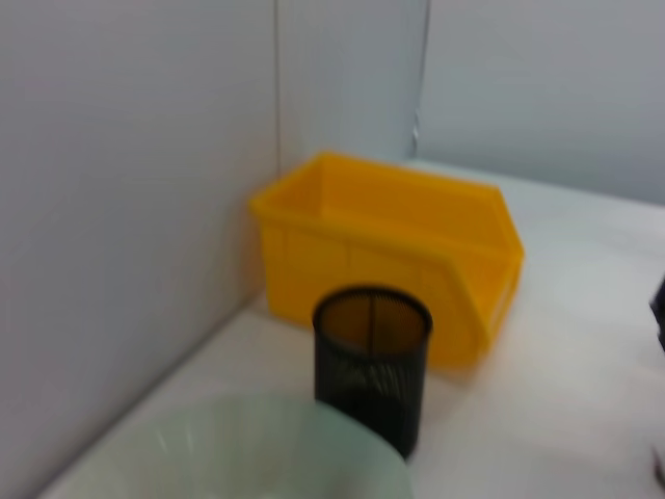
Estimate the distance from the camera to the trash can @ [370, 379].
411 mm

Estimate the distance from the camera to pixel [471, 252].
611 mm

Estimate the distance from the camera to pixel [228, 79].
508 mm

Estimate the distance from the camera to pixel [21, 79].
341 mm

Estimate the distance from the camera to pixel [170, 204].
482 mm

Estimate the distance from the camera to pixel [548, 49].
865 mm

